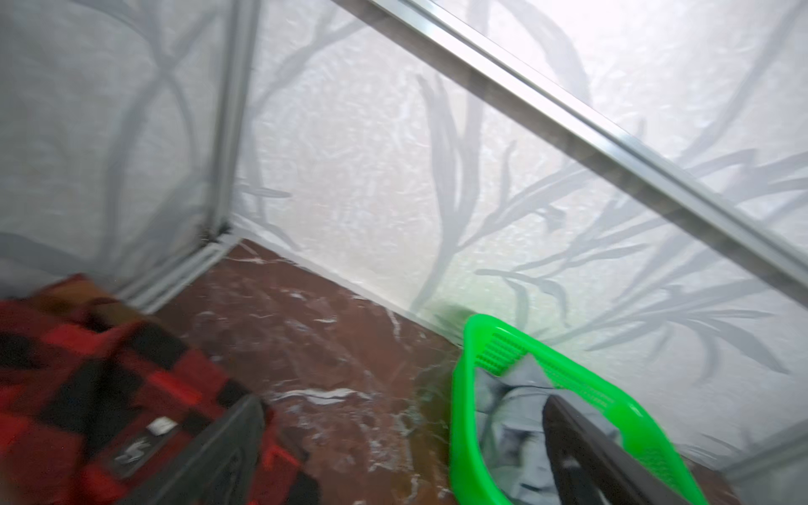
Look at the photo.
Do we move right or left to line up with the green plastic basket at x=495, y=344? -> Right
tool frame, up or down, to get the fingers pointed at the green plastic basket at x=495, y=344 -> Down
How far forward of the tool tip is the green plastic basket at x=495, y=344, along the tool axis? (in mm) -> 300 millimeters
